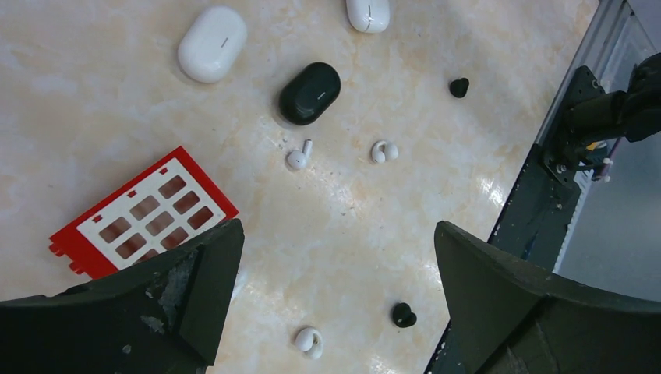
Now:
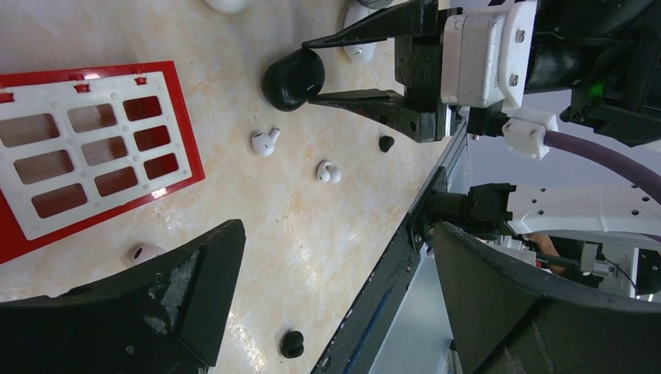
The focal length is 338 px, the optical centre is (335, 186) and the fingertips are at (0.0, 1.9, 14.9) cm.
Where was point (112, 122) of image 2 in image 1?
[157, 205]
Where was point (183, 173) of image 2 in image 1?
[218, 216]
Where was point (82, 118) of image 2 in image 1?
[141, 210]
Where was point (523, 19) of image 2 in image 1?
out of view
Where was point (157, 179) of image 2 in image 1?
[201, 227]
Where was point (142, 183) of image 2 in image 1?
[191, 233]
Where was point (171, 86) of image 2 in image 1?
[185, 162]
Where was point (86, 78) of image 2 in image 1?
[131, 186]
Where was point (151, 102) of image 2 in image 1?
[176, 180]
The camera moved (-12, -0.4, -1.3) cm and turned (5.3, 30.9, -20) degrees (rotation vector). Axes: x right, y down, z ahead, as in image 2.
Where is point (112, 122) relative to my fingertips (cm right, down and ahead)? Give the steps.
In image 1: (157, 205)
Lens distortion: small
Without the rotation = (157, 205) rotated by (-5.3, -30.9, 20) degrees = (-214, 108)
Shift in x = -214 − 112 = -326 px
Pixels from centre = -214 − 335 = -549 px
Depth = (focal length × move right − pixels from centre × move ahead) / shift = (338 × (-12) − (-549) × (-1.3)) / (-326) = (-4056 − 713.7) / (-326) = -4769.7 / (-326) = 14.6 cm
Right of the camera ≈ -9.8 cm
Down from the camera ≈ -2.8 cm
From the fingertips = (right, down, depth) − fingertips = (-9.8, -2.8, 14.6) − (0.0, 1.9, 14.9) = (-9.8, -4.7, -0.3) cm
Between the fingers? no
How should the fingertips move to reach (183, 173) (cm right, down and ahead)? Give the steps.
In image 1: (218, 216)
Lens distortion: small
Without the rotation = (218, 216) rotated by (-5.3, -30.9, 20) degrees = (-79, 165)
Shift in x = -79 − 183 = -262 px
Pixels from centre = -79 − 335 = -414 px
Depth = (focal length × move right − pixels from centre × move ahead) / shift = (338 × (-12) − (-414) × (-1.3)) / (-262) = (-4056 − 538.2) / (-262) = -4594.2 / (-262) = 17.5 cm
Right of the camera = (x − centre x) × depth / focal length = (183 − 335) × 17.5 / 338 = -7.9 cm
Down from the camera = (y − centre y) × depth / focal length = (173 − 186) × 17.5 / 338 = -0.7 cm
From the fingertips = (right, down, depth) − fingertips = (-7.9, -0.7, 17.5) − (0.0, 1.9, 14.9) = (-7.9, -2.6, 2.6) cm
Between the fingers? no
